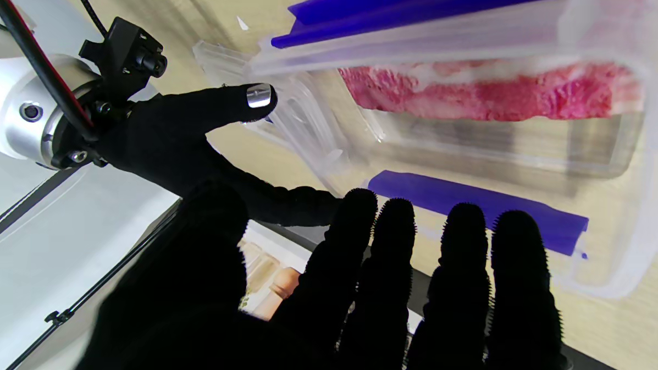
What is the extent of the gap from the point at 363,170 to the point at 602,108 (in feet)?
0.689

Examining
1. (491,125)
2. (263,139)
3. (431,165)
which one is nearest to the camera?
(491,125)

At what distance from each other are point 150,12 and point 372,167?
0.313m

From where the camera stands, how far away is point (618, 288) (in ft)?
0.721

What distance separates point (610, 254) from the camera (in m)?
0.198

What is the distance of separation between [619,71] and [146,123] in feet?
0.776

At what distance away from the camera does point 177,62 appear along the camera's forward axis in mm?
411

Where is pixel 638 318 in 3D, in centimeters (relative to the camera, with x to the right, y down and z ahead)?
(25.4, 10.9, 23.3)

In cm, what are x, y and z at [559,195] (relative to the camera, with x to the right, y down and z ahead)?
(14.5, 0.7, 18.4)

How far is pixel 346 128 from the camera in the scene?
275mm

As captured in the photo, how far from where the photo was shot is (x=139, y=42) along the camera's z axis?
214 mm

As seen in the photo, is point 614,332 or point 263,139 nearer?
point 614,332

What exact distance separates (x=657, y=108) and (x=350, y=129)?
7.62 inches

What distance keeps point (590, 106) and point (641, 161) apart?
0.053 metres

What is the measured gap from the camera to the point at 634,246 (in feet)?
0.594

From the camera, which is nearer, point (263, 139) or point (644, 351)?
point (644, 351)

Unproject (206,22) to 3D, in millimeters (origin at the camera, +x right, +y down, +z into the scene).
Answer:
(-116, -154, 288)

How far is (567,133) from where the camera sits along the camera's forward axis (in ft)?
0.493

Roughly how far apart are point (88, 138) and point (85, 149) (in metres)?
0.017

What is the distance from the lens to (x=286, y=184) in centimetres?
51.1

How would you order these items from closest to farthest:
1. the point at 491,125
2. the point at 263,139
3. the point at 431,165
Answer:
the point at 491,125, the point at 431,165, the point at 263,139

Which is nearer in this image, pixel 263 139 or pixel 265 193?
pixel 265 193

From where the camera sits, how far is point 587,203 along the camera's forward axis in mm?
176
